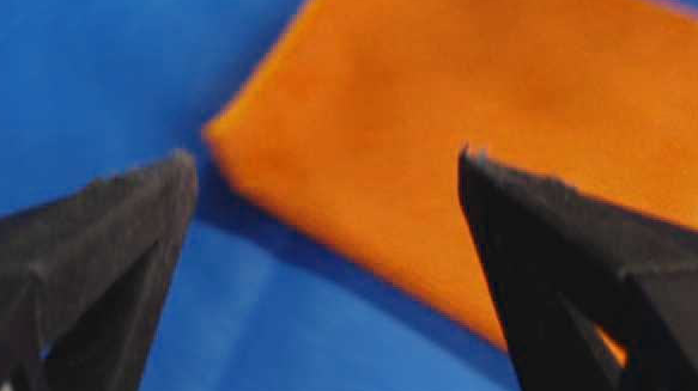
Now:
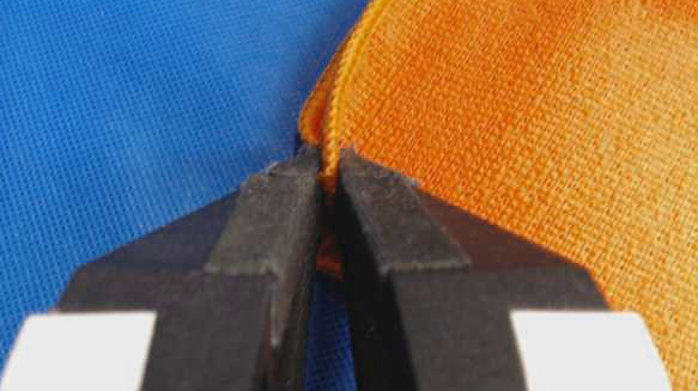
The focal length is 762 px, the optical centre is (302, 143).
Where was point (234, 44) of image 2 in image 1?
[176, 78]
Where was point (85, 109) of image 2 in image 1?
[73, 118]
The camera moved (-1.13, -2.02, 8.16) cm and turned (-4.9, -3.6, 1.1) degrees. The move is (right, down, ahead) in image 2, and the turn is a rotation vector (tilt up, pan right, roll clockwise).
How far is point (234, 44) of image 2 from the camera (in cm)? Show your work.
Same point in image 1: (176, 78)
Lens distortion: small
Corrected for the turn = (176, 78) rotated by (4.9, 3.6, -1.1) degrees = (222, 15)
Shift in y = 15 − 44 = -29 px
Pixels from centre = 15 − 143 = -128 px
Depth = (focal length × move down − pixels from centre × move ahead) ÷ shift = (762 × (-2.02) − (-128) × 8.16) ÷ (-29) = (-1539.24 − (-1044.48)) ÷ (-29) = -494.76 ÷ (-29) = 17.1 cm
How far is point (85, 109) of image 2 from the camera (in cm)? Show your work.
Same point in image 1: (73, 118)
Lens distortion: small
Corrected for the turn = (73, 118) rotated by (4.9, 3.6, -1.1) degrees = (122, 57)
Shift in y = 57 − 109 = -52 px
Pixels from centre = 57 − 143 = -86 px
Depth = (focal length × move down − pixels from centre × move ahead) ÷ shift = (762 × (-2.02) − (-86) × 8.16) ÷ (-52) = (-1539.24 − (-701.76)) ÷ (-52) = -837.48 ÷ (-52) = 16.1 cm
